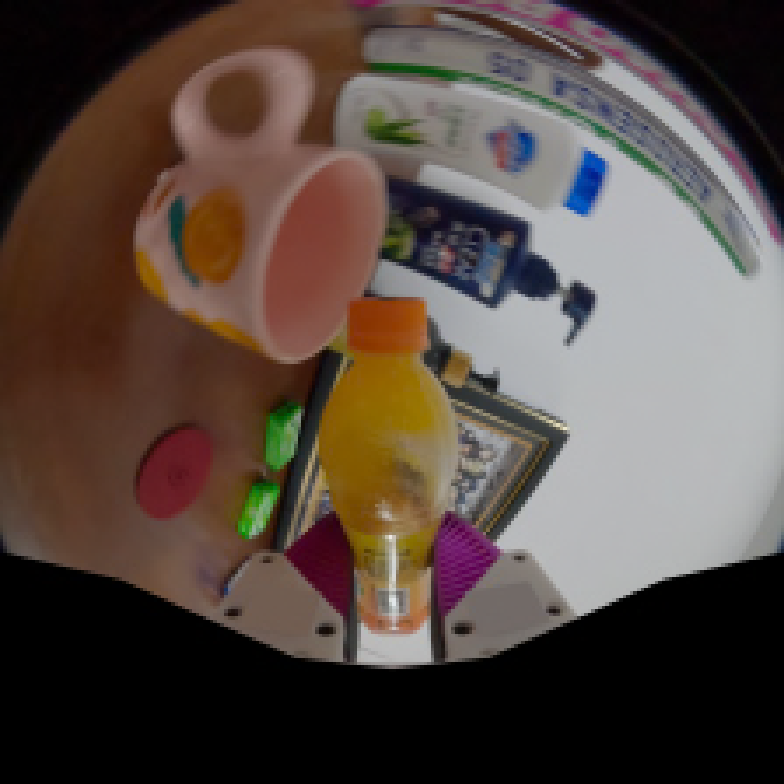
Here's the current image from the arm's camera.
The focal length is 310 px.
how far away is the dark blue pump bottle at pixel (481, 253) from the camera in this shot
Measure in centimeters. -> 20 cm.
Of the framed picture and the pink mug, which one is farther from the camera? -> The framed picture.
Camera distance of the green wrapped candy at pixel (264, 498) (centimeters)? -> 35 cm.
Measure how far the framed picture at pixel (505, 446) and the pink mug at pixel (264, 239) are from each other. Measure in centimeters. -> 42 cm.
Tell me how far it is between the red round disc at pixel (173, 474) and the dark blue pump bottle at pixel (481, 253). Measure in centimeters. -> 29 cm.
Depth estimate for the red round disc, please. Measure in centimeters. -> 19 cm.
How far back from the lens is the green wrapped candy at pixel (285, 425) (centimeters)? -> 32 cm.
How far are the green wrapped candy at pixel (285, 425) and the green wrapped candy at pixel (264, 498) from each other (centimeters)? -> 11 cm.
